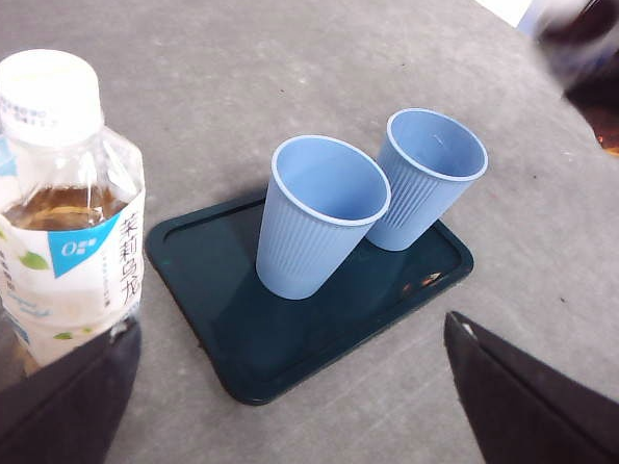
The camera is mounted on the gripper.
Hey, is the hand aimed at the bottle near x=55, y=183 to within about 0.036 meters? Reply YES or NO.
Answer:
NO
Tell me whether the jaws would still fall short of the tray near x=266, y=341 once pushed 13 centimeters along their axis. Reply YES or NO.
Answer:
YES
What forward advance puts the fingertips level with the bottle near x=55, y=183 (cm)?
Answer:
approx. 5.4 centimeters
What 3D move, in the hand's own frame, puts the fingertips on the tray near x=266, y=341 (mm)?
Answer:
21 millimeters to the left, 136 millimeters down, 185 millimeters forward
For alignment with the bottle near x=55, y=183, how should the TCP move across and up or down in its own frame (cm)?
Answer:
8.4 centimeters to the left, 2.3 centimeters up
